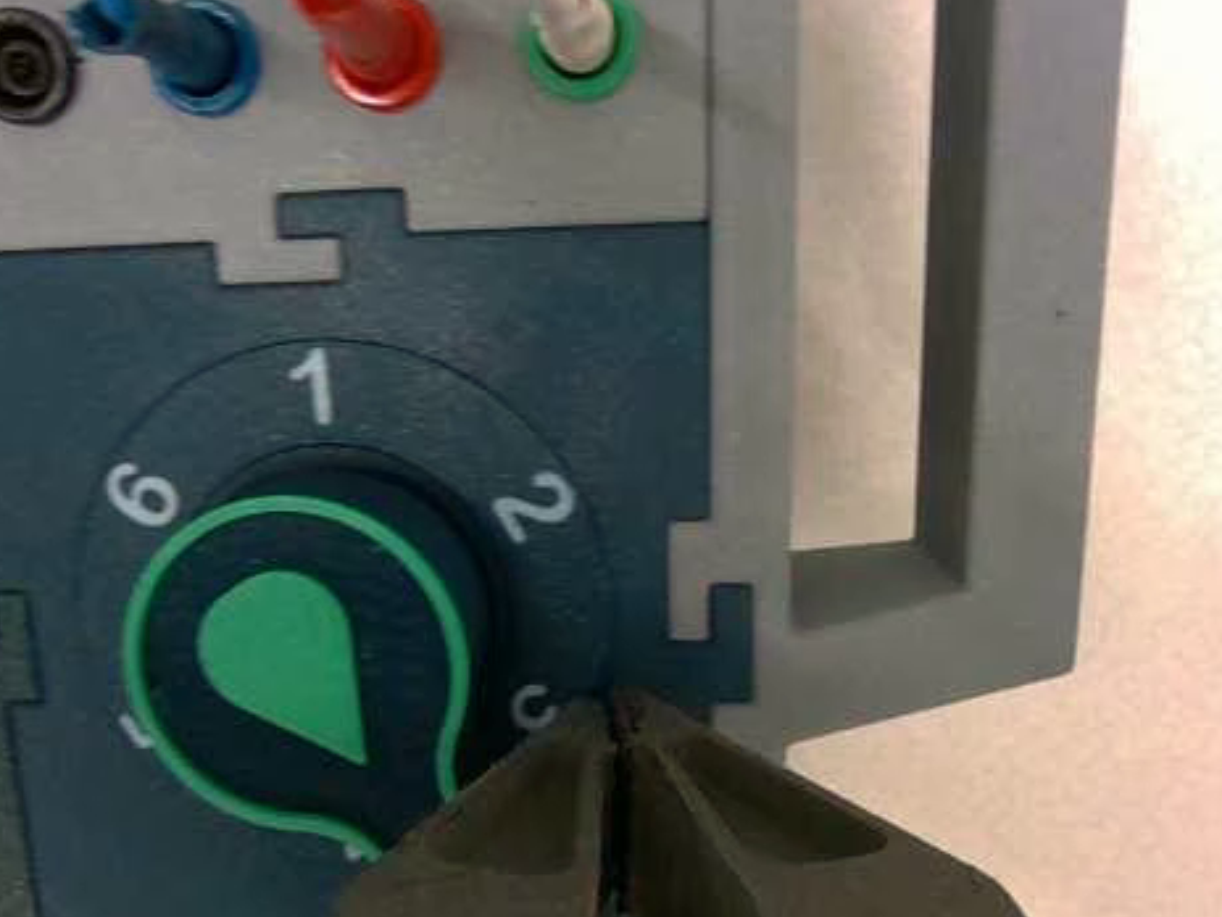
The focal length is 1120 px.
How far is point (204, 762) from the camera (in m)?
0.135
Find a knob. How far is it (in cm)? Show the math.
Pixel: (288, 665)
Edge pixels: (126, 611), (474, 685)
Span in pixels = √((474 - 126)² + (685 - 611)²) = 356 px
Actual span ≈ 4.1 cm
Distance = focal length · actual span / span in pixels = 1120 · 4.1 / 356 = 12.9 cm
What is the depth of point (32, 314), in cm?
14.5
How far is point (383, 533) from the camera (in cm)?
12.6
